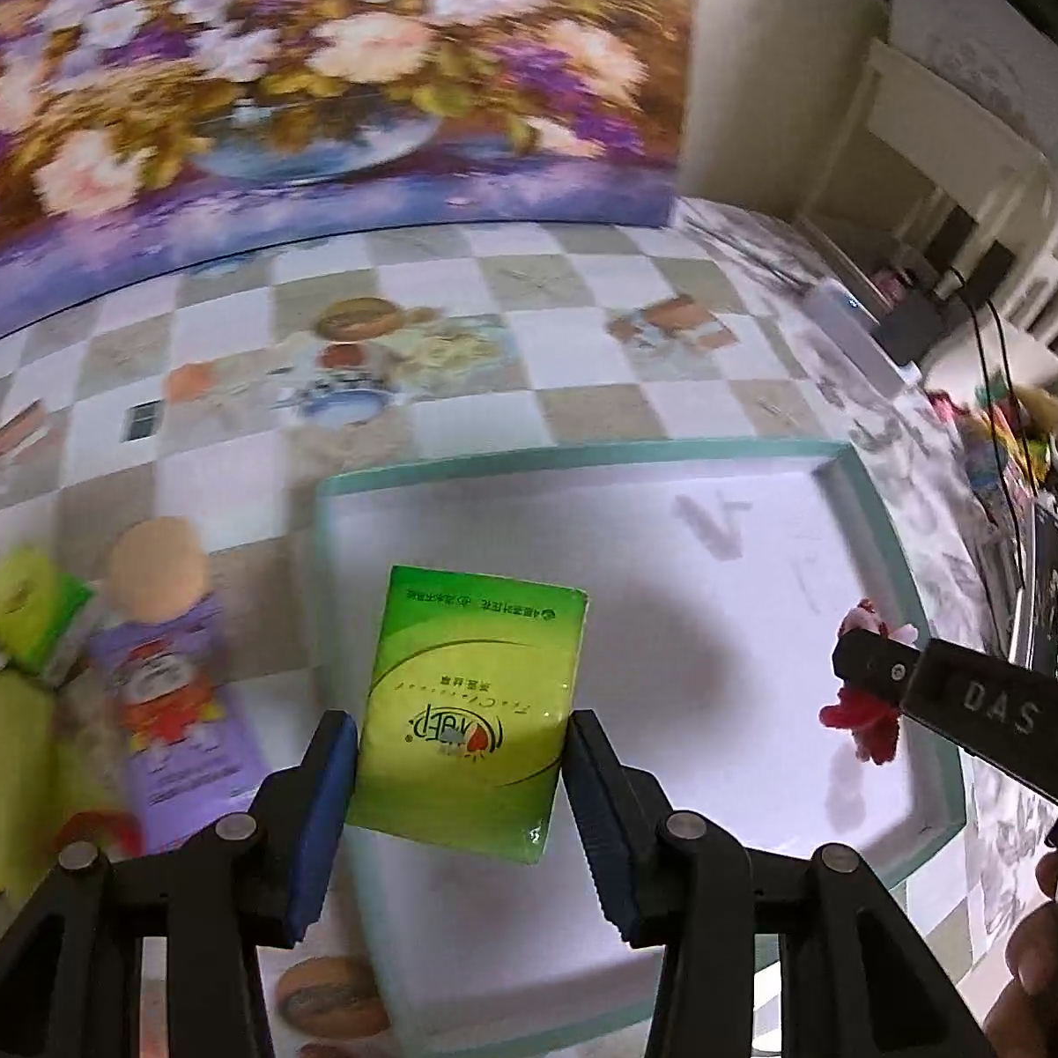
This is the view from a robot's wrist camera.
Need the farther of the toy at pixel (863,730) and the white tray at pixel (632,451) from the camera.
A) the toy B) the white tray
B) the white tray
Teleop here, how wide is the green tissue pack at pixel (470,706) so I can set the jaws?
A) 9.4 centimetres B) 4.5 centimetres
B) 4.5 centimetres
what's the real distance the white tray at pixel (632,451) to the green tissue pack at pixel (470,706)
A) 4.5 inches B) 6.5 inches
B) 6.5 inches
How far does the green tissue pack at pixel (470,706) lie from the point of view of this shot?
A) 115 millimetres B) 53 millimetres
A) 115 millimetres
